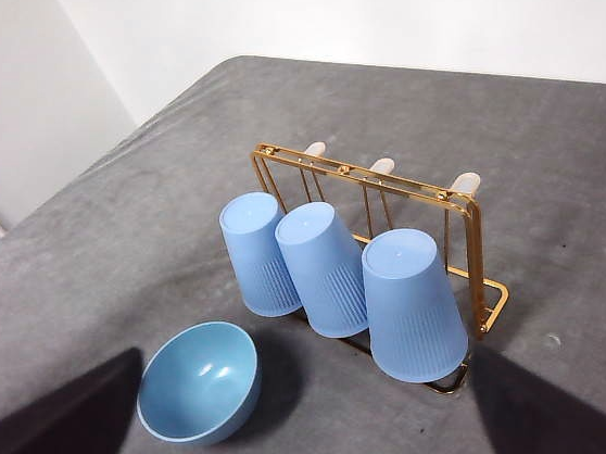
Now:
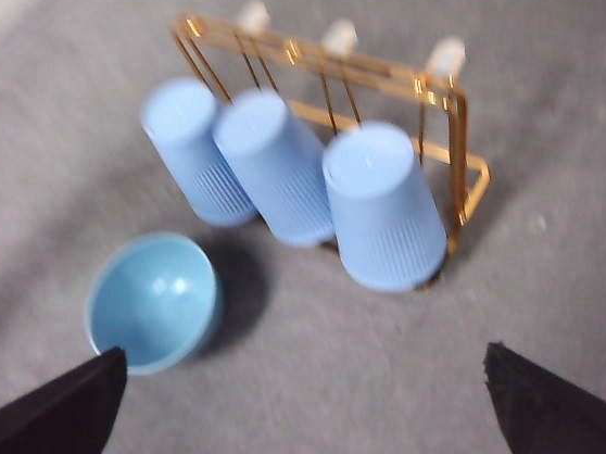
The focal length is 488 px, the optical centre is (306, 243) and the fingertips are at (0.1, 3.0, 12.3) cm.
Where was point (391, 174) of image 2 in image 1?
[417, 264]
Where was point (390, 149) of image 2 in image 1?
[417, 245]
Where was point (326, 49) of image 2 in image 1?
[369, 171]
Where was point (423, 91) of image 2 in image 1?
[444, 200]
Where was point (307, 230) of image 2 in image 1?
[345, 325]
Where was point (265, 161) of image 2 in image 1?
[315, 253]
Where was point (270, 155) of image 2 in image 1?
[320, 248]
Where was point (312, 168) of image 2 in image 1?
[352, 266]
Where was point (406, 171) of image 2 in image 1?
[430, 261]
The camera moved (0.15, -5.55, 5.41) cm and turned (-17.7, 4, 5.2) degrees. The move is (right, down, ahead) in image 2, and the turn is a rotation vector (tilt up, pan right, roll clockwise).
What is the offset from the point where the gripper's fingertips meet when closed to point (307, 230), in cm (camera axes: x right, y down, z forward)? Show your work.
In image 1: (345, 325)
Lens distortion: small
Corrected for the turn = (345, 325) rotated by (17.7, -4, -5.2) degrees = (311, 171)
Parallax in y = 171 - 230 = -59 px
Pixels from centre = 171 - 243 = -72 px
Depth = (focal length · move down - pixels from centre · move ahead) / parallax = (488 · (-5.55) - (-72) · 5.41) / (-59) = (-2708.4 - (-389.52)) / (-59) = -2318.88 / (-59) = 39.3 cm
Right of the camera = (x - centre x) · depth / focal length = (307 - 306) · 39.3 / 488 = 0.1 cm
Down from the camera = (y - centre y) · depth / focal length = (230 - 243) · 39.3 / 488 = -1.0 cm
Offset = (right, down, depth) - fingertips = (0.1, -1.0, 39.3) - (0.1, 3.0, 12.3) = (0.0, -4.0, 27.0) cm
If I closed now, would that point be between the fingertips? no
